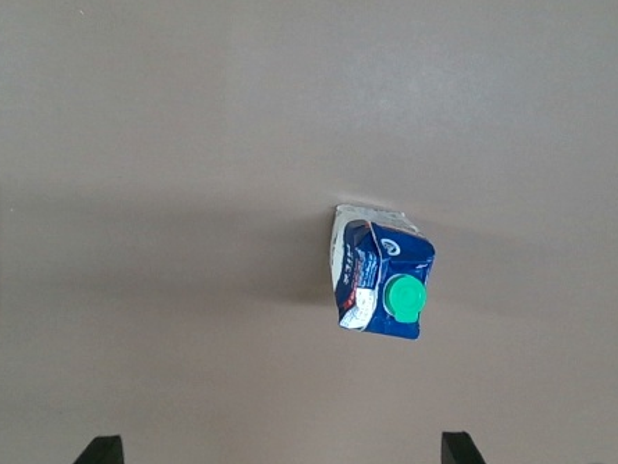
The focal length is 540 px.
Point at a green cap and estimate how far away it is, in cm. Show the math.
Position in the image: (406, 292)
Edge pixels: (404, 275), (404, 322)
Size in the image = 322 - 275 = 47 px
Physical size ~ 3.6 cm
Depth = focal length * physical size / size in the image = 540 * 3.6 / 47 = 41.4 cm
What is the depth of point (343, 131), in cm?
57.6
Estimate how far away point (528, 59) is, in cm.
56.4
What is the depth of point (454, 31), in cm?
55.7
